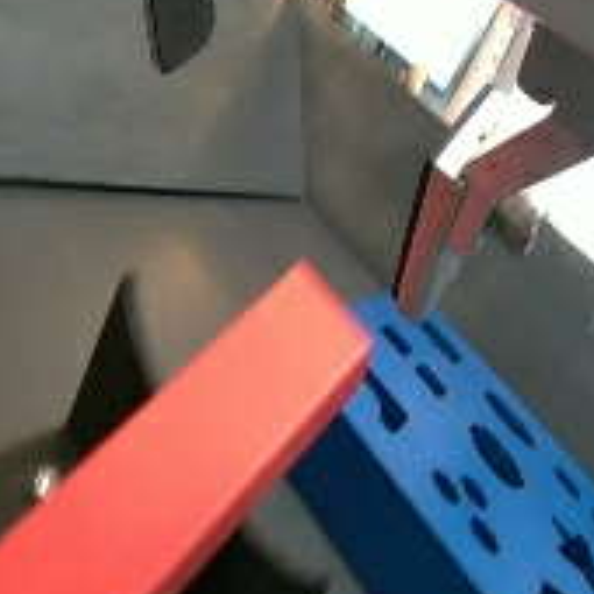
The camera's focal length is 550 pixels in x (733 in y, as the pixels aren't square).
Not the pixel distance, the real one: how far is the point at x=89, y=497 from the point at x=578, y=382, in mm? Somewhere around 495 mm.
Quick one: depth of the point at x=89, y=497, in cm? The point at x=89, y=497 sits about 17.0 cm away.
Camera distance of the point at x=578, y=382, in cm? Depth: 53.7 cm.
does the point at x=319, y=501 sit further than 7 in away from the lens yep
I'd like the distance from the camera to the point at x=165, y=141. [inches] That's 18.1 in.
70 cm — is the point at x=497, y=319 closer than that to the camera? yep
